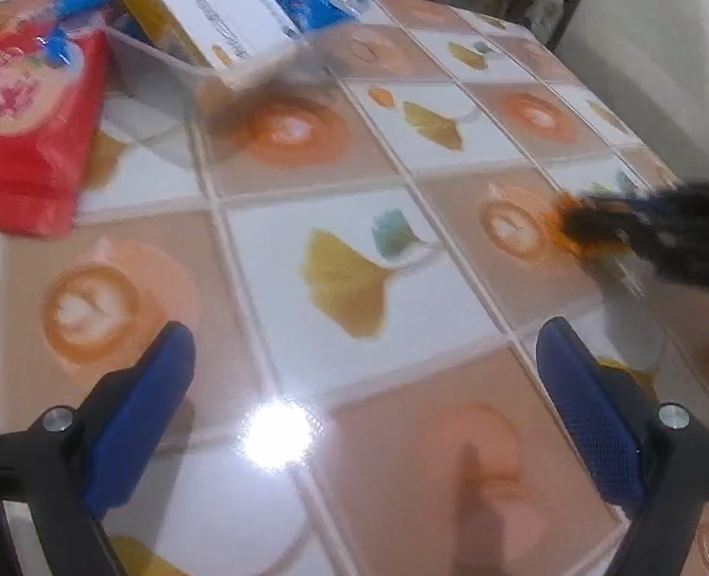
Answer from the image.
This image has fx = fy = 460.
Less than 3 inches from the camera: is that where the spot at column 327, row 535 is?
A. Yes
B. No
B
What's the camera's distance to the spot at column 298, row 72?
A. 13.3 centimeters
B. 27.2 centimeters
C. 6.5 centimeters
B
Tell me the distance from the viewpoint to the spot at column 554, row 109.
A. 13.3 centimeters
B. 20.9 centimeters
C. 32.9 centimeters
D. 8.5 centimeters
C
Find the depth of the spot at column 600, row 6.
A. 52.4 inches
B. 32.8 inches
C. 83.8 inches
A
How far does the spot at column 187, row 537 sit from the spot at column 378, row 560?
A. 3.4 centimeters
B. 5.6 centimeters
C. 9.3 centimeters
B
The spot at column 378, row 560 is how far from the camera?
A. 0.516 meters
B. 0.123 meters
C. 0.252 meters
B
